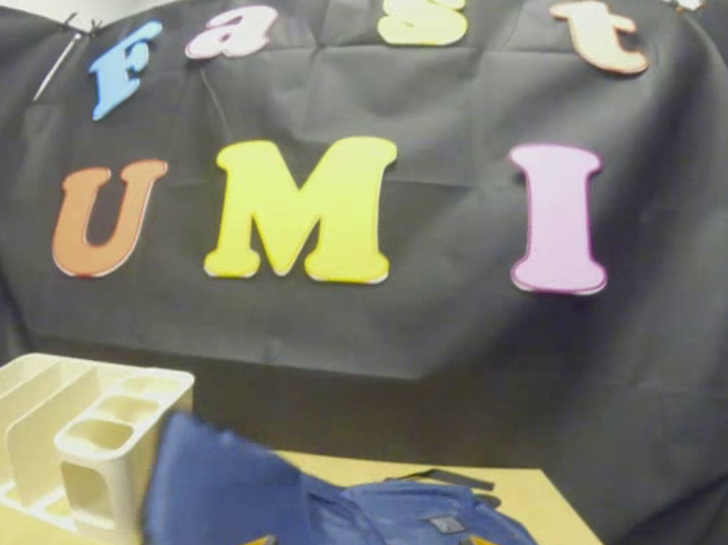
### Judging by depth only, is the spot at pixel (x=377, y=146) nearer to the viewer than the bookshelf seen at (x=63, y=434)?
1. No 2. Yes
1

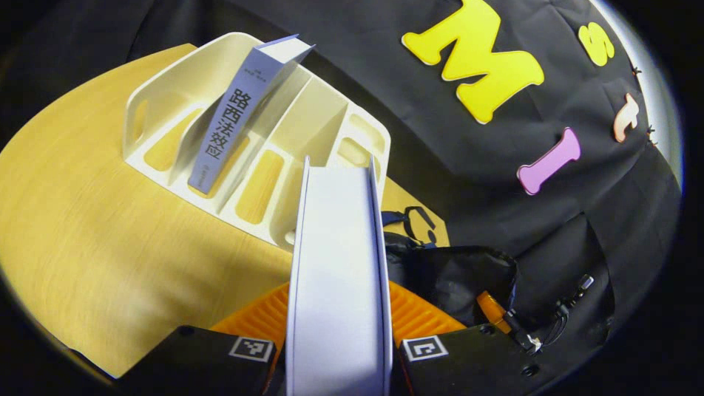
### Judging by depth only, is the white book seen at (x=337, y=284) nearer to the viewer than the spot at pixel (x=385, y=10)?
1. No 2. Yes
2

